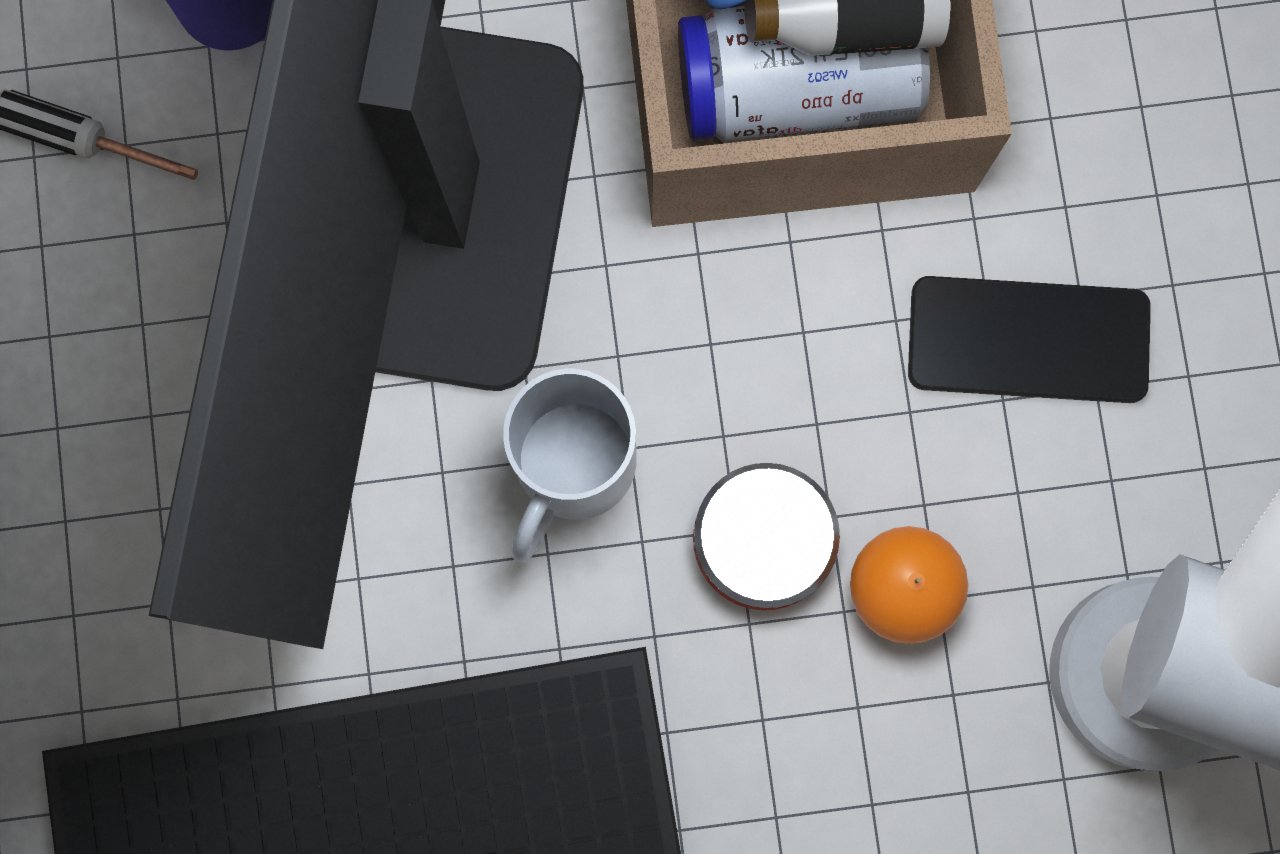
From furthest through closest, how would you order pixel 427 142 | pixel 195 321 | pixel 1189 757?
pixel 195 321
pixel 1189 757
pixel 427 142

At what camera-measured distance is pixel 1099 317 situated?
1.156 m

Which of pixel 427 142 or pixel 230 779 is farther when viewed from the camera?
pixel 230 779

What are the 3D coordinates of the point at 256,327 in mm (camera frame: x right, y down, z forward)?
(-155, -40, 771)

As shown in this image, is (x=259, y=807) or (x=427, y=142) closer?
(x=427, y=142)

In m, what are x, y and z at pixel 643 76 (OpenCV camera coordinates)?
(0.002, -0.195, 1.062)

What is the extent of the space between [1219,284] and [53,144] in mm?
717

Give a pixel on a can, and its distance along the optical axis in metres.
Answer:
(766, 536), 1.109 metres

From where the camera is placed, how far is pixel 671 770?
1.124m

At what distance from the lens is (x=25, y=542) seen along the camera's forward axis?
1145 mm

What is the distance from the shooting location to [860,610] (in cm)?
109.9

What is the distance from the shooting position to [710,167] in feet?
3.467

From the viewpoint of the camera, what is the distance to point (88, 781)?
1109 millimetres

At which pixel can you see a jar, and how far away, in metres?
[789, 84], 1.106 metres

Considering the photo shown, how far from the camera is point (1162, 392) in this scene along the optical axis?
115.7 centimetres

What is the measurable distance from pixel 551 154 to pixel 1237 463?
1.496 feet

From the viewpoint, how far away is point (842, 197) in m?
1.153

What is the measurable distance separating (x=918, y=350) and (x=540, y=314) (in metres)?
0.230

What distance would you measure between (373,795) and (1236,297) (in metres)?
0.599
